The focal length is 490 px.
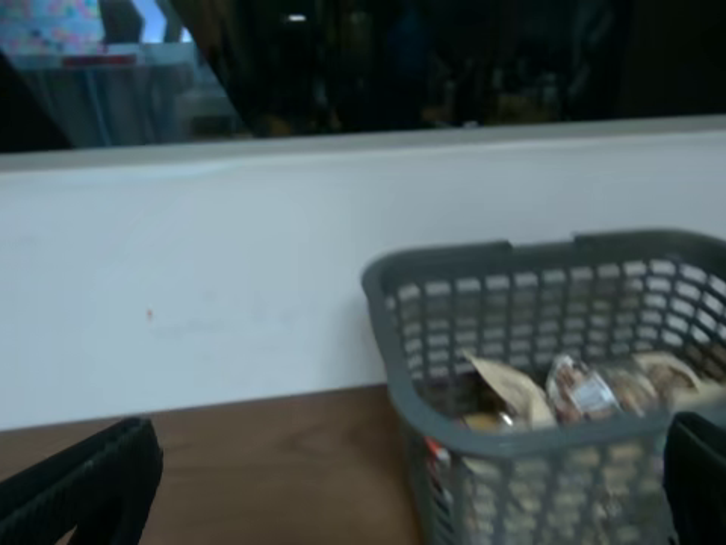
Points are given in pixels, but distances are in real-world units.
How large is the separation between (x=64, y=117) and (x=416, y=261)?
1.452ft

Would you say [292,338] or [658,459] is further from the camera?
[292,338]

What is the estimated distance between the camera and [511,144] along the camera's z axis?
0.635 meters

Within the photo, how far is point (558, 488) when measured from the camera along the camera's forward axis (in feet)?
1.136

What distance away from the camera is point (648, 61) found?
63.6cm

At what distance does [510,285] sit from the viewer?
583 millimetres

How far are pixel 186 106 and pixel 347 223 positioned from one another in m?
0.238

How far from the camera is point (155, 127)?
60.1cm

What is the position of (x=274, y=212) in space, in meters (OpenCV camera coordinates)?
(-0.113, -0.077, 0.640)

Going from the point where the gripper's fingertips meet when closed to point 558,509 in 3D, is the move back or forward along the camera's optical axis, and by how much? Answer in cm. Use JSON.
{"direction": "forward", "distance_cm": 26.5}

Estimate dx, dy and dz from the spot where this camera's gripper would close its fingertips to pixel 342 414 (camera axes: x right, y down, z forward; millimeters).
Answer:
(-34, 174, 631)

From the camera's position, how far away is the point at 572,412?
0.509 m

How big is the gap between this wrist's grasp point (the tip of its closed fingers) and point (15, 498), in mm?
58

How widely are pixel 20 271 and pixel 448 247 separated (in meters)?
0.536

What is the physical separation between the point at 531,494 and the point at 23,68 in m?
0.665

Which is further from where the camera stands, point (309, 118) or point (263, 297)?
point (263, 297)

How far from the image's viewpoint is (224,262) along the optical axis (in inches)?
26.08

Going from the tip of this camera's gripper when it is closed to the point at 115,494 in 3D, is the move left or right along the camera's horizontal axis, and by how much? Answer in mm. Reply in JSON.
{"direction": "left", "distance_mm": 44}

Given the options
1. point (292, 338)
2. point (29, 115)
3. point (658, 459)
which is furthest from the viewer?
point (292, 338)

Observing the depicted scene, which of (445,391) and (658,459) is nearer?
(658,459)

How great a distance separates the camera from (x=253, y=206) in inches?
24.91

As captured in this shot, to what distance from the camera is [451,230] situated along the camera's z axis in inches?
26.72

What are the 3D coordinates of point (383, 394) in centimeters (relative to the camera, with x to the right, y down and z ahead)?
(3.3, 18.9, 76.2)

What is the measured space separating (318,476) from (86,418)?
37.5 cm

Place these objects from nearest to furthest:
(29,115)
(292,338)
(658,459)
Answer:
1. (658,459)
2. (29,115)
3. (292,338)

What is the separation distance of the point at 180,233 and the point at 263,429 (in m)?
0.297

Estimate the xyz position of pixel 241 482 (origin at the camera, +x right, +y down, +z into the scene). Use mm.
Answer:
(-153, 265, 628)
